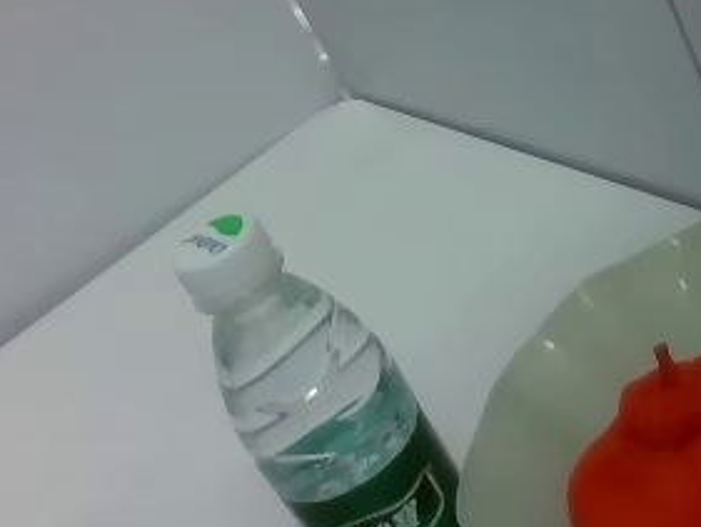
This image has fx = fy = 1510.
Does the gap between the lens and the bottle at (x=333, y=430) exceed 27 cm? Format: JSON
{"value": true}
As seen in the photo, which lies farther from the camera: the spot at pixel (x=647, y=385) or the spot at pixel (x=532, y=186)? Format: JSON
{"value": "spot at pixel (x=532, y=186)"}
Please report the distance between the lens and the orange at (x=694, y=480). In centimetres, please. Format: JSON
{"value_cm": 49.2}
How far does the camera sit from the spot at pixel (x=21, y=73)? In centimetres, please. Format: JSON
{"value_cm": 90.9}
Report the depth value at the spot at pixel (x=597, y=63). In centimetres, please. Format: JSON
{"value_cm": 69.5}
